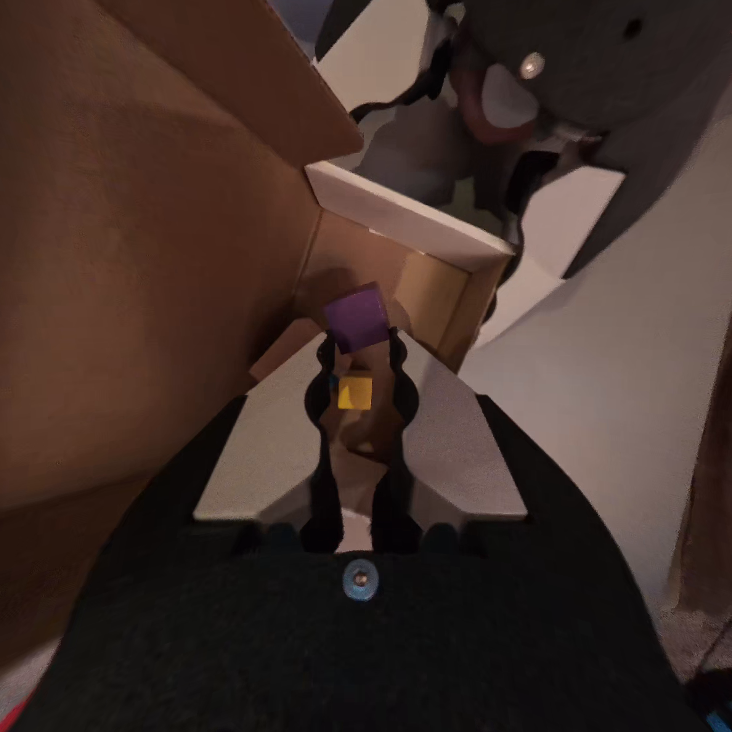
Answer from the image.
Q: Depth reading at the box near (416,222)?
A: 145mm
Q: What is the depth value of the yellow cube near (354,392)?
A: 182mm
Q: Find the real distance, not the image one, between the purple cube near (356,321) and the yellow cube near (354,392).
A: 56mm
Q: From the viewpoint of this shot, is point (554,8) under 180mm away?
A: Yes
